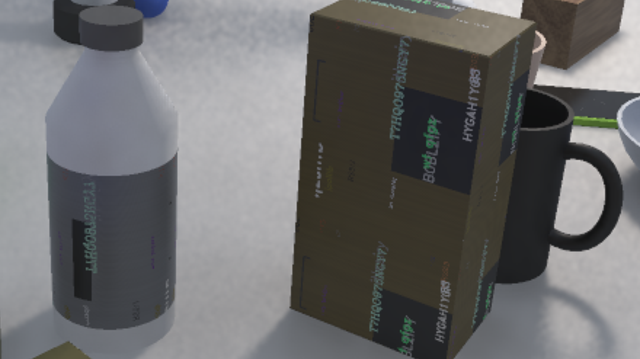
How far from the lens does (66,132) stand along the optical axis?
0.476 meters

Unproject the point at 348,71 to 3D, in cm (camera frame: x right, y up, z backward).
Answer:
(1.4, 5.3, -49.7)

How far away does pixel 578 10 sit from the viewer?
36.59 inches

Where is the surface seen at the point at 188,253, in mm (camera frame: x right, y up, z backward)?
(-80, -45, -619)

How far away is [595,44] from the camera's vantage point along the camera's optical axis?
1010 millimetres

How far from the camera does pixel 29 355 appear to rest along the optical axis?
522 millimetres

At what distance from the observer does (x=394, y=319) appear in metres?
0.539

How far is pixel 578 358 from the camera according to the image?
21.83 inches

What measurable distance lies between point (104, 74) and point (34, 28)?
1.703ft

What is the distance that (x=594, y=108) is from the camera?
2.791 feet

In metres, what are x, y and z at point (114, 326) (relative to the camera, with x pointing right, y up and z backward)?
(-0.105, -0.074, -0.520)

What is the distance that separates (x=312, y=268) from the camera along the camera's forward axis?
55.5cm

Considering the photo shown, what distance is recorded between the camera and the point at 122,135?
0.475m
